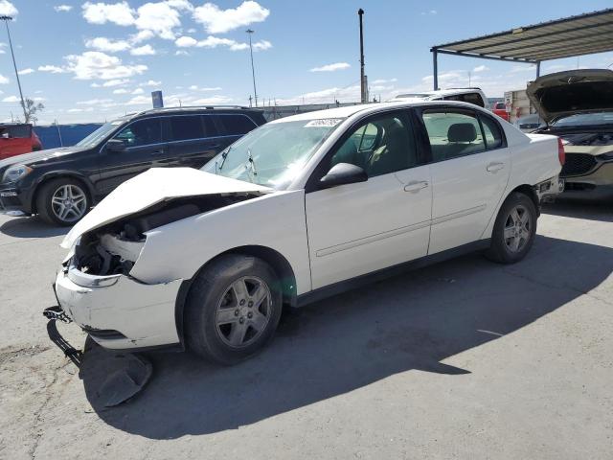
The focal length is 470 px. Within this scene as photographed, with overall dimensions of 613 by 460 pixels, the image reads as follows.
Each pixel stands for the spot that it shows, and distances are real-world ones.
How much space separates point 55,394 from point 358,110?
2.99 metres

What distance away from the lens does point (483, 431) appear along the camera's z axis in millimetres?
2416

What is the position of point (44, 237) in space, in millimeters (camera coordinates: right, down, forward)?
(-3986, 109, 7109)

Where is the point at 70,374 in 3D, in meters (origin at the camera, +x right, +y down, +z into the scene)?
(-1.63, 0.99, 3.22)

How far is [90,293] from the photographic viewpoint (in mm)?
2777

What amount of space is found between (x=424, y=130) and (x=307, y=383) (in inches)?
91.8

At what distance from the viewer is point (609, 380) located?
2795 millimetres

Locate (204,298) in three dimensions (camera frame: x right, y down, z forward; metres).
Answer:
(-0.64, 0.43, 2.95)

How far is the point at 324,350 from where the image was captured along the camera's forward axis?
334cm

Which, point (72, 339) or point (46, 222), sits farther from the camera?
point (46, 222)

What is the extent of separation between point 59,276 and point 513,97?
27.0 metres

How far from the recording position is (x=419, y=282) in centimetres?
446

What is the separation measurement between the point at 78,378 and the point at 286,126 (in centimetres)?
258

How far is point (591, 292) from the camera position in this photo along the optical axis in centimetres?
405

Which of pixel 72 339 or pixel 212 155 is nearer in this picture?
pixel 72 339

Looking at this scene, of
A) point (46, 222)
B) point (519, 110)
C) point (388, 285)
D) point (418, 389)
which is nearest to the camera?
point (418, 389)

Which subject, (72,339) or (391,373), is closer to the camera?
(391,373)

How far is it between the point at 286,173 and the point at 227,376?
58.0 inches

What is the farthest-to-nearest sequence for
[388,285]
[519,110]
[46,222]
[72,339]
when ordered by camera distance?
[519,110]
[46,222]
[388,285]
[72,339]

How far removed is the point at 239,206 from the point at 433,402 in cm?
168

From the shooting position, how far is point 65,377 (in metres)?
3.19

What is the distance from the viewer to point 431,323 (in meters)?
3.64

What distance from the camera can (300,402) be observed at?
9.05 feet
